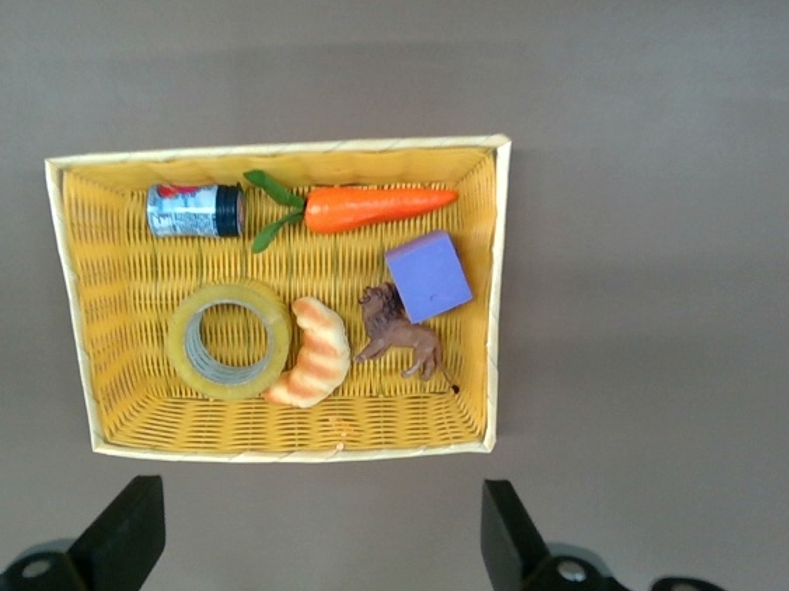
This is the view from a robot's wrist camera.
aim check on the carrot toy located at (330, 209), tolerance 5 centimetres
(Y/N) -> N.
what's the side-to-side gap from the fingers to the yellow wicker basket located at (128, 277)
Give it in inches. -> 8.6 inches to the left.
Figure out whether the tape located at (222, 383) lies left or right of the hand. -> Left.
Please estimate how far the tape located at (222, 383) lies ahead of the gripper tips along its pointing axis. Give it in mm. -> 340 millimetres.
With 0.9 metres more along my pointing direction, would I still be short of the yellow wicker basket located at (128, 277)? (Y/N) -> N.
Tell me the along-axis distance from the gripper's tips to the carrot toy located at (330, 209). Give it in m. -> 0.337 metres.
